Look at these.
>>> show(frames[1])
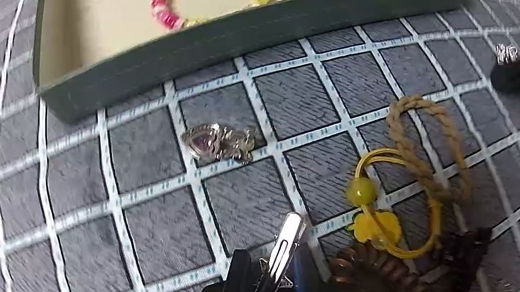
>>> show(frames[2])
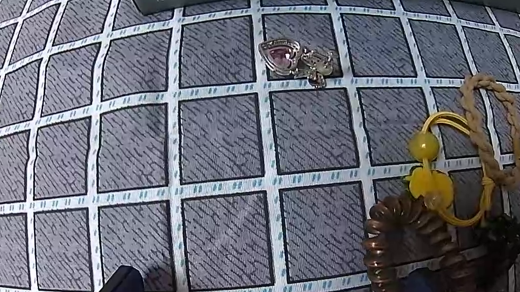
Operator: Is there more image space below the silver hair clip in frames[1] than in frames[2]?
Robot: no
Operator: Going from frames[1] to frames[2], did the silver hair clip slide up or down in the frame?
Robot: up
